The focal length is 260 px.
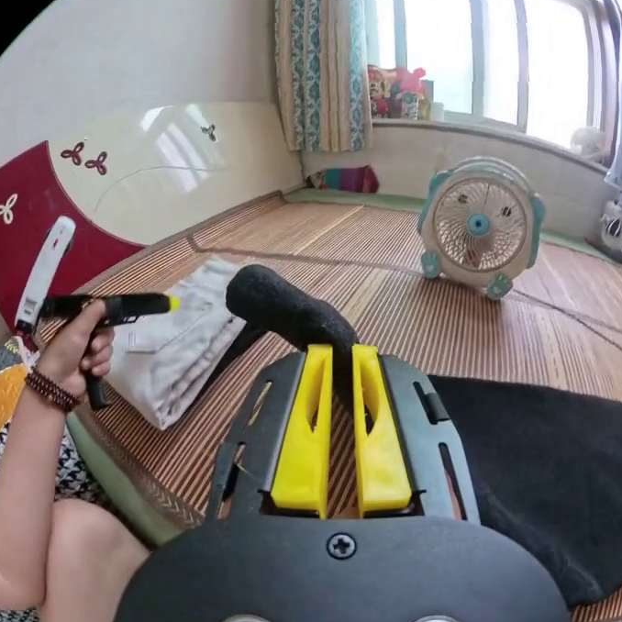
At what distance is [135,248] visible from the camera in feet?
2.896

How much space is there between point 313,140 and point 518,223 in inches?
56.72

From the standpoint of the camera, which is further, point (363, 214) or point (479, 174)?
point (363, 214)

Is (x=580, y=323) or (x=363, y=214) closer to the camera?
(x=580, y=323)

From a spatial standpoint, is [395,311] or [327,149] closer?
[395,311]

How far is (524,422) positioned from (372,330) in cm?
31.2

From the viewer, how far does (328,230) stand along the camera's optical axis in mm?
1019

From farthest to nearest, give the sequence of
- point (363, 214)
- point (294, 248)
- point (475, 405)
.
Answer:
1. point (363, 214)
2. point (294, 248)
3. point (475, 405)

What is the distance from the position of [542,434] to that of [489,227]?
455 millimetres

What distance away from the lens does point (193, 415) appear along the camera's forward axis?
379 millimetres

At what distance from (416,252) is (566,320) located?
48.3 cm

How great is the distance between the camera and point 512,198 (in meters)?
0.445

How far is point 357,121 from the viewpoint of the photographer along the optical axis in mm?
1314

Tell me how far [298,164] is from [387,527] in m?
1.967

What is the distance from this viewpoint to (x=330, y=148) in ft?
4.749

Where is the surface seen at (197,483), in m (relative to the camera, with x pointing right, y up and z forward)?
(-0.166, -0.225, 0.287)

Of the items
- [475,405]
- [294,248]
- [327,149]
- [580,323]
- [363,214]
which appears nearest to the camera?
[475,405]

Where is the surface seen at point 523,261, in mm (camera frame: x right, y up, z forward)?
(480, 134, 461)

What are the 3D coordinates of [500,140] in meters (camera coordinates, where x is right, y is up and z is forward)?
(0.990, 1.016, 1.026)

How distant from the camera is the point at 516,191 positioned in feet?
1.416

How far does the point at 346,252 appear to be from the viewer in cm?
81.4

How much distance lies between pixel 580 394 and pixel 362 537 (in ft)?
1.708

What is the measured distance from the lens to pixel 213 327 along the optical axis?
39.5 cm
